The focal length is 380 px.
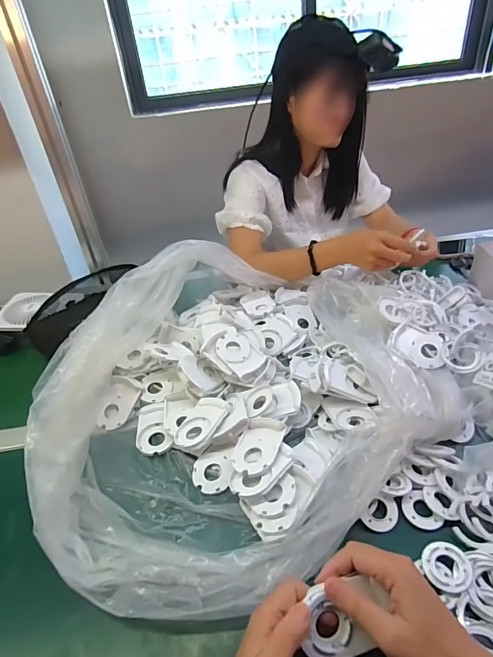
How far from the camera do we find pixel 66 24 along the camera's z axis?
1233mm

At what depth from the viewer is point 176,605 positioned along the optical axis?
0.36 m

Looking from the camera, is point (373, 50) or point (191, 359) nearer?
point (191, 359)

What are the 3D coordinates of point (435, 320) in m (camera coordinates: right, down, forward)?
(0.299, -0.012, 0.604)

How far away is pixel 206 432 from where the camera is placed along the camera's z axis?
1.663 ft

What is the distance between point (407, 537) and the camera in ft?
1.35

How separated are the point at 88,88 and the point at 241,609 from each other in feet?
5.37

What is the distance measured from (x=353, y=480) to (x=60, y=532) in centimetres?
32.6

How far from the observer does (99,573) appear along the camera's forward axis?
388 millimetres

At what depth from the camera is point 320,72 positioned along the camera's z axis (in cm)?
78.6

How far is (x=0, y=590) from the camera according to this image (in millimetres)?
410

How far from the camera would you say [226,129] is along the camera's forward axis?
1629 millimetres

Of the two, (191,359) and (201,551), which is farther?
(191,359)

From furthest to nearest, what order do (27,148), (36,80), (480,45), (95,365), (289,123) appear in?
1. (480,45)
2. (27,148)
3. (289,123)
4. (36,80)
5. (95,365)

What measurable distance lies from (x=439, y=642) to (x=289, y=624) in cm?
10.7

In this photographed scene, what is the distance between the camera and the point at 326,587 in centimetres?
31.4

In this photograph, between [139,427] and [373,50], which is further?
[373,50]

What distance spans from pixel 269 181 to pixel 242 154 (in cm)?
12.0

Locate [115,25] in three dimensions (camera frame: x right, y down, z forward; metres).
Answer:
(-0.451, -1.041, 1.308)

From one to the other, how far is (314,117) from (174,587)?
896 millimetres

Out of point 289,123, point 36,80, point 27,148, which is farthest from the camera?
point 27,148

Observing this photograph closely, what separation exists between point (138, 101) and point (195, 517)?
1555 mm

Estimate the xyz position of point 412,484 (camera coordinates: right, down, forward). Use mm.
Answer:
(193, 182, 443)
